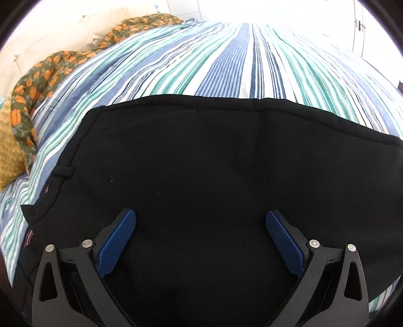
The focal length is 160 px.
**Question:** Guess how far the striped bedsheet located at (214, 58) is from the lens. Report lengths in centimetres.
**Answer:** 24.0

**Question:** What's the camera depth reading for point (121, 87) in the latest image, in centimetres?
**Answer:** 23.4

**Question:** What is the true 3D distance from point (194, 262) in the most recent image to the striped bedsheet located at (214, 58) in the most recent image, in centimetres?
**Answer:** 30.8

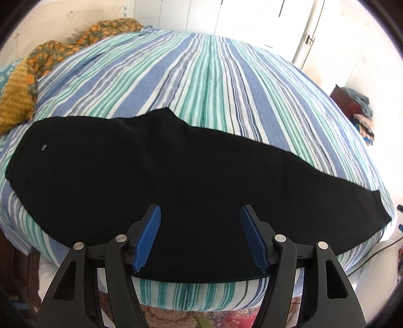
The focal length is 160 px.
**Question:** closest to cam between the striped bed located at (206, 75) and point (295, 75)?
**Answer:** striped bed located at (206, 75)

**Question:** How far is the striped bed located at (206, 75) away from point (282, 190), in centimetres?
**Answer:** 40.5

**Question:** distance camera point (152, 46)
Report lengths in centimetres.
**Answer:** 60.1

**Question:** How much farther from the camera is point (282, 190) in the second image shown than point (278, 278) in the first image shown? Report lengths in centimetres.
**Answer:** 12.1

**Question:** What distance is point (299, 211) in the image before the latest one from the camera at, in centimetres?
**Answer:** 8.8

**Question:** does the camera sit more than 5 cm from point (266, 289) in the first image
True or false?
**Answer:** True.

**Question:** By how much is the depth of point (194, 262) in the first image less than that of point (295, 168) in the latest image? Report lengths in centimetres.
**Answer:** 14.5

